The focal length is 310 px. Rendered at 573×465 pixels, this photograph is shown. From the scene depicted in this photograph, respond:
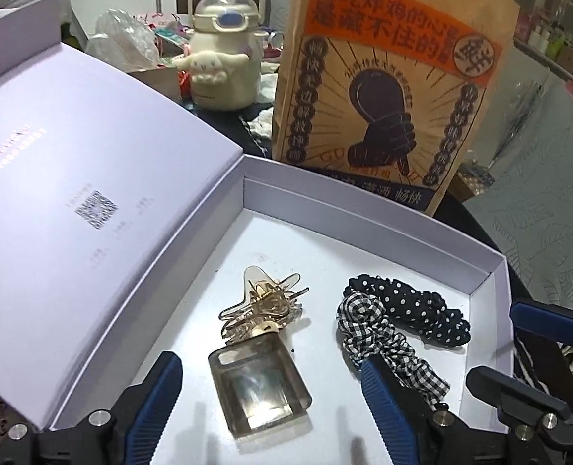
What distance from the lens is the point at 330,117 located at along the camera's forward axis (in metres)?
0.20

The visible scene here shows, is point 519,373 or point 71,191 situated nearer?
point 71,191

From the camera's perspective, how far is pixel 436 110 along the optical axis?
0.19 metres

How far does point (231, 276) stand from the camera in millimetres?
216

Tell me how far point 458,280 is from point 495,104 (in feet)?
5.03

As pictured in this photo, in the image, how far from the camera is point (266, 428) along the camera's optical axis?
13.4 cm

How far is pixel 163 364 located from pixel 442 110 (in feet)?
0.75

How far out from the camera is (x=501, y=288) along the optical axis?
181 millimetres

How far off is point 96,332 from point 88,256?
0.132 feet

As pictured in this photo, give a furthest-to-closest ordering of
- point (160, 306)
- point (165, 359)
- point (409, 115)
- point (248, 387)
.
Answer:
point (409, 115)
point (160, 306)
point (248, 387)
point (165, 359)

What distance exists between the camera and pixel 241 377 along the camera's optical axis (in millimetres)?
143

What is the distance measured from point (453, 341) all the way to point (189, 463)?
0.19 m

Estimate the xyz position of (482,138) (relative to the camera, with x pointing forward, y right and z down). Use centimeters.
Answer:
(133.1, 104.3, -53.8)

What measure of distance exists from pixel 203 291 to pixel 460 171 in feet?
4.89

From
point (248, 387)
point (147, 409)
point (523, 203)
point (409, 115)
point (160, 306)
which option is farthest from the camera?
point (523, 203)

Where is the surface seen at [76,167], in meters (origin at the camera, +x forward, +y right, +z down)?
(0.149, -0.124, -0.044)

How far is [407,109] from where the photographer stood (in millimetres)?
193

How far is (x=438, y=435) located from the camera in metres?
0.06

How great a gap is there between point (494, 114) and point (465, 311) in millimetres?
1534

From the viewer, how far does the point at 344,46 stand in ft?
0.54

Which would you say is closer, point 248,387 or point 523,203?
point 248,387

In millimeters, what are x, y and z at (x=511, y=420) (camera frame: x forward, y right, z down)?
(80, 94, 71)

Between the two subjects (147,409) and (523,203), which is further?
(523,203)
